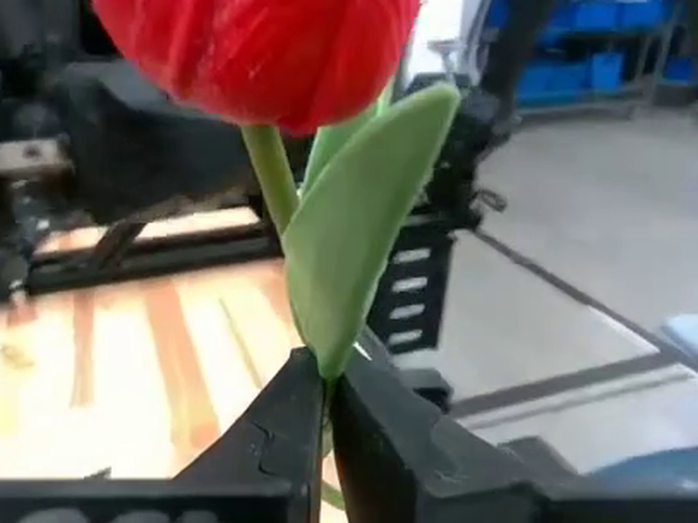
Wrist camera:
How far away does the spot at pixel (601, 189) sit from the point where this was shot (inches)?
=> approx. 140.6 inches
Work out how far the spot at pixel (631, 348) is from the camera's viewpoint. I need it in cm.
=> approx. 203.9 centimetres
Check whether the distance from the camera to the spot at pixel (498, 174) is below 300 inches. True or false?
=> true
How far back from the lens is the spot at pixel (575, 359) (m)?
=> approx. 1.970 metres
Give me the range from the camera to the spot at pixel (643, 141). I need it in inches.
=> approx. 182.8 inches
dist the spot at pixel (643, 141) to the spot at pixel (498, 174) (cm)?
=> approx. 158.3 centimetres
